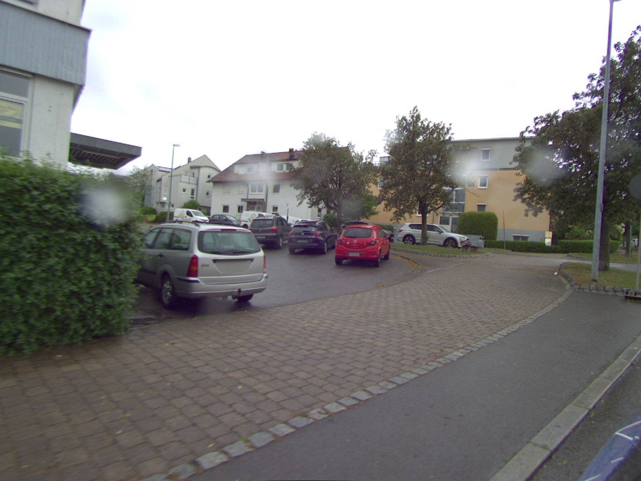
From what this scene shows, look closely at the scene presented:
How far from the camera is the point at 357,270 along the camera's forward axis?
13.4 m

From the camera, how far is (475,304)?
8206mm

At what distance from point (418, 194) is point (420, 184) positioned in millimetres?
2993

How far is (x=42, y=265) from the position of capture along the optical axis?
4.41 metres

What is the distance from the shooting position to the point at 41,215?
14.6ft

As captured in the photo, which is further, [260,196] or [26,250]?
[260,196]

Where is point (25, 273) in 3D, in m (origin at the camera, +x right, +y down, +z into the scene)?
(-3.24, 0.35, 4.27)

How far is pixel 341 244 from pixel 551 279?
6890 mm

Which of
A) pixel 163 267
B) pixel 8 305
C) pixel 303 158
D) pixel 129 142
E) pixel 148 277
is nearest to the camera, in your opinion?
pixel 8 305

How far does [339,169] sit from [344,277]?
16.4 m

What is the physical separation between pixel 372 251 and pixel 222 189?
4617 cm

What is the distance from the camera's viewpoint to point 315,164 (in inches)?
1028

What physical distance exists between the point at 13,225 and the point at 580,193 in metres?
15.8

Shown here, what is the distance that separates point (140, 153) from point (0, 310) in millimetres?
15510

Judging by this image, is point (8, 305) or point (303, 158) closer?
point (8, 305)

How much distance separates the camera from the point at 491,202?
38.7 metres

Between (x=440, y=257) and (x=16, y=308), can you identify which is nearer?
(x=16, y=308)

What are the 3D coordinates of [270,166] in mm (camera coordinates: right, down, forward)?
(-6804, -9638, 53401)

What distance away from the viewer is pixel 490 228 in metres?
34.5

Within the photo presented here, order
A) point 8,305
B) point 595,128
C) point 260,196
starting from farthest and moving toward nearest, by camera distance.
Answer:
point 260,196 > point 595,128 > point 8,305

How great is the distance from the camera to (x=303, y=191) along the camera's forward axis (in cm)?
2754

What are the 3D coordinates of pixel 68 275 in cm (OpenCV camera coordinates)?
(-301, 40, 466)

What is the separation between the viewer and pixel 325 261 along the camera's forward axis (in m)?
15.7
